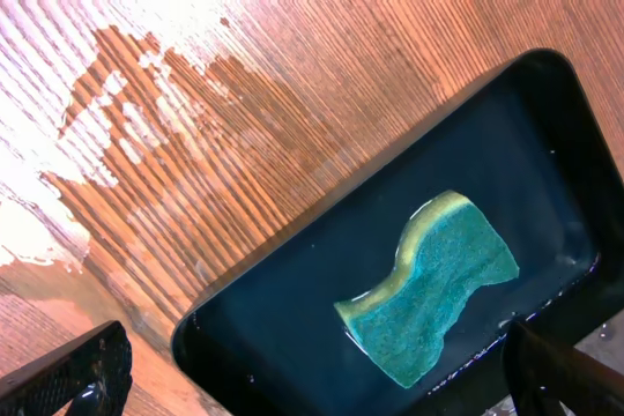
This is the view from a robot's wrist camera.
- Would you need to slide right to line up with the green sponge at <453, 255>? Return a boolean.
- True
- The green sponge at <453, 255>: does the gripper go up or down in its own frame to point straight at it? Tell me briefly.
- Go down.
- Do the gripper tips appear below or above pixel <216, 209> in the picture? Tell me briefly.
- In the picture, the gripper tips are below pixel <216, 209>.
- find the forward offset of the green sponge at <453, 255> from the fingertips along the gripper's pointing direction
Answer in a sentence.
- The fingertips would draw even with the green sponge at <453, 255> after a forward move of 120 mm.
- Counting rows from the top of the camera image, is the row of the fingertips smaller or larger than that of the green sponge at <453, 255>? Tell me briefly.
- The row number is larger for the fingertips.
